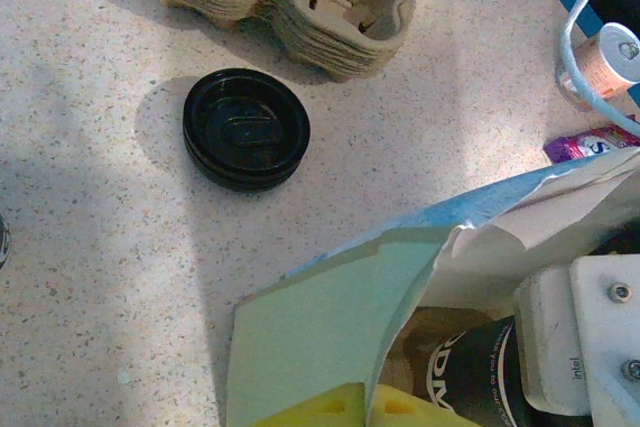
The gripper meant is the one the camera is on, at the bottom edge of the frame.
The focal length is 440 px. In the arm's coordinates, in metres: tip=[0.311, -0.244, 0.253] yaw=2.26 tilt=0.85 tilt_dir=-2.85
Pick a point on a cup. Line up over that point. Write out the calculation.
Cup: pixel (476, 379)
Spot straight below the gripper: (239, 389)
Gap right in the picture ≈ 0.112 m
Gap up in the picture ≈ 0.006 m
Picture right, in the arm's axes = (cos(yaw), sin(yaw)) = (cos(2.26), sin(2.26)) = (-0.636, 0.772)
Picture up, in the arm's axes = (-sin(yaw), cos(yaw)) = (-0.772, -0.636)
Move = gap right * picture right + gap up * picture up = 0.112 * (-0.636, 0.772) + 0.006 * (-0.772, -0.636) = (-0.076, 0.083) m
Target = tip + move = (0.311, -0.244) + (-0.076, 0.083) = (0.235, -0.161) m
Distance to move = sqrt((-0.076)^2 + 0.083^2) = 0.113 m
Lined up before moving (within 0.02 m)? 0.113 >= 0.02, so no
